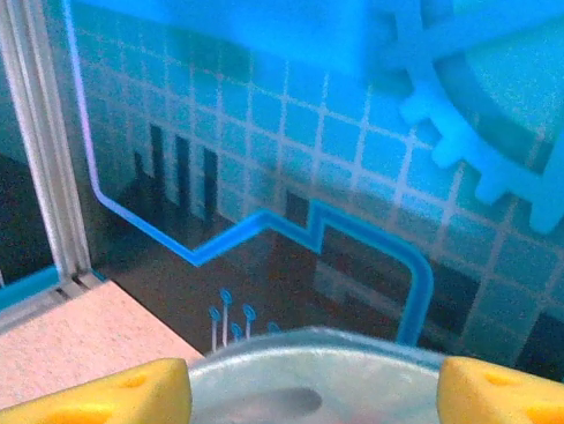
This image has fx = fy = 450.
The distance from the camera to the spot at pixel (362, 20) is 29.4 cm.
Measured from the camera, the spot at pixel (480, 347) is 31.9 cm away.
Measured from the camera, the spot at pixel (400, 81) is 29.1 cm away.
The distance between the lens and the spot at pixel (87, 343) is 60.5 cm.
